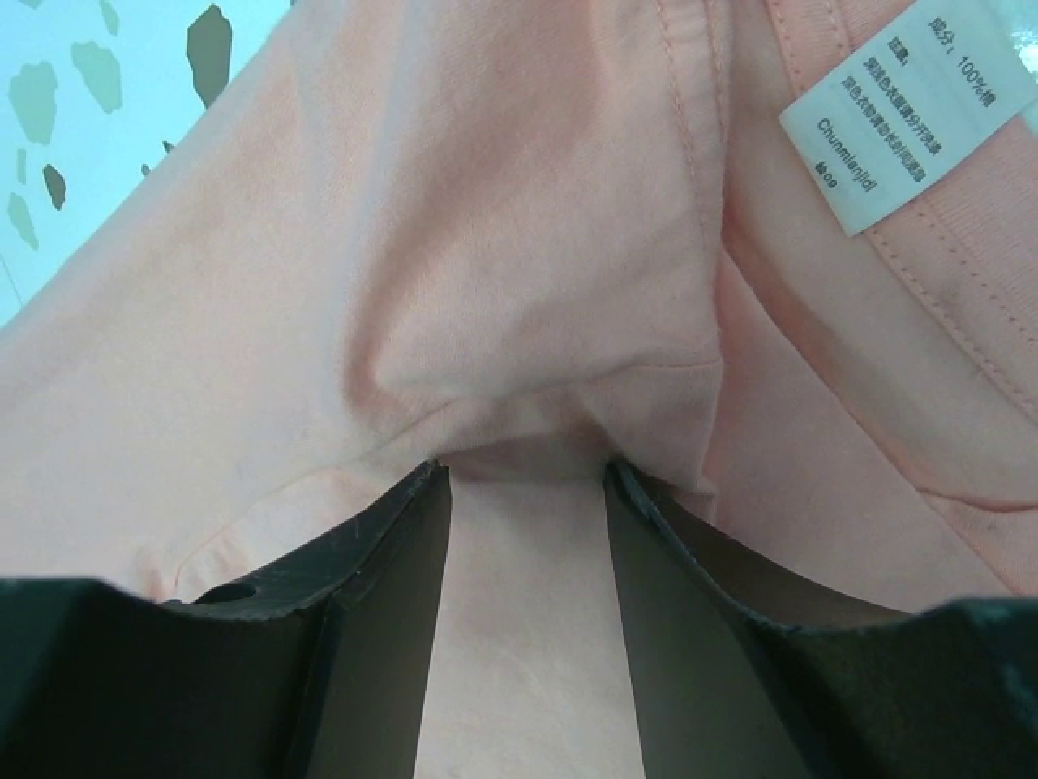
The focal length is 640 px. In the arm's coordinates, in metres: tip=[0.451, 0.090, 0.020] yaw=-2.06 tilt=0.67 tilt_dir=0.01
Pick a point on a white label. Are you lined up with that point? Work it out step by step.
White label: pixel (928, 90)
Where the gripper would land if lowered vertically: (534, 467)
Gap right in the image: about 0.072 m
Gap up in the image: about 0.080 m
Image right, in the arm's axes = (cos(yaw), sin(yaw)) = (cos(-2.06), sin(-2.06)) = (-0.470, -0.883)
Image up, in the arm's axes = (-sin(yaw), cos(yaw)) = (0.883, -0.470)
Move = gap right * image right + gap up * image up = 0.072 * (-0.470, -0.883) + 0.080 * (0.883, -0.470) = (0.037, -0.101) m
New position = tip + move = (0.451, 0.090) + (0.037, -0.101) = (0.488, -0.011) m
Length of the move = sqrt(0.037^2 + (-0.101)^2) = 0.108 m
Lined up (within 0.02 m)? 0.108 >= 0.02, so no
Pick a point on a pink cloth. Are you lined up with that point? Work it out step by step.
Pink cloth: pixel (524, 242)
Where the gripper would land if lowered vertically: (534, 467)
Gap right in the image: about 0.001 m
Gap up in the image: about 0.053 m
Image right, in the arm's axes = (cos(yaw), sin(yaw)) = (cos(-2.06), sin(-2.06)) = (-0.470, -0.883)
Image up, in the arm's axes = (-sin(yaw), cos(yaw)) = (0.883, -0.470)
Move = gap right * image right + gap up * image up = 0.001 * (-0.470, -0.883) + 0.053 * (0.883, -0.470) = (0.046, -0.026) m
New position = tip + move = (0.451, 0.090) + (0.046, -0.026) = (0.497, 0.064) m
Length of the move = sqrt(0.046^2 + (-0.026)^2) = 0.053 m
Lined up (within 0.02 m)? 0.053 >= 0.02, so no
